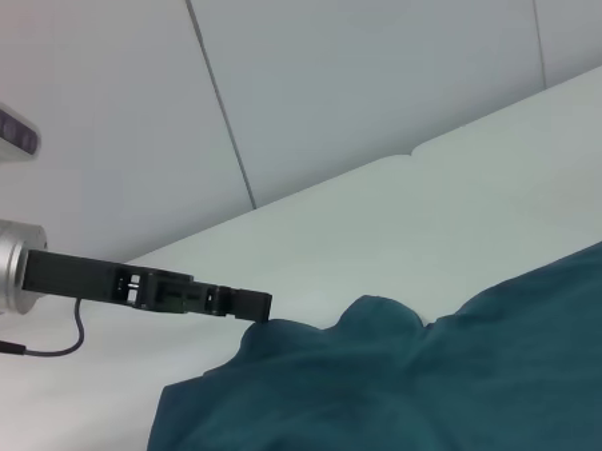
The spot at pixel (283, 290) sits 69 cm from the camera.
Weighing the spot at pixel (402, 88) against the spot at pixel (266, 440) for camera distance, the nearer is the spot at pixel (266, 440).
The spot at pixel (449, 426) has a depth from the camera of 45 cm.
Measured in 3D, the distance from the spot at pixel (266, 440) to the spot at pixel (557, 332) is 19 cm.
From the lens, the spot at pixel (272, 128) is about 88 cm away.
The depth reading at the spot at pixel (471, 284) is 60 cm.
